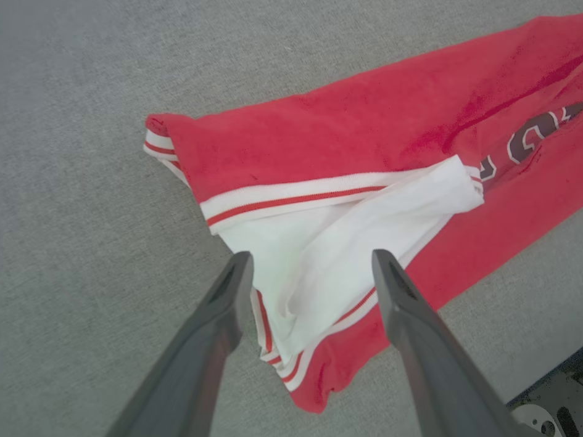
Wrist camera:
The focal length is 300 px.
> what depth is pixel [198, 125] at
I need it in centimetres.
Estimated at 19.1 cm.
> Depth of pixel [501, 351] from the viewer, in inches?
Depth: 8.3 in.
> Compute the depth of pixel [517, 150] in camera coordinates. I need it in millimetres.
212 mm from the camera.
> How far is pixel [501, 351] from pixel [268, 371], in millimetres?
Roughly 167 mm in a straight line.
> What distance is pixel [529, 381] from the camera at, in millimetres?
It's 206 mm away.
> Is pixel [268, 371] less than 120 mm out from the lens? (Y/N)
N.
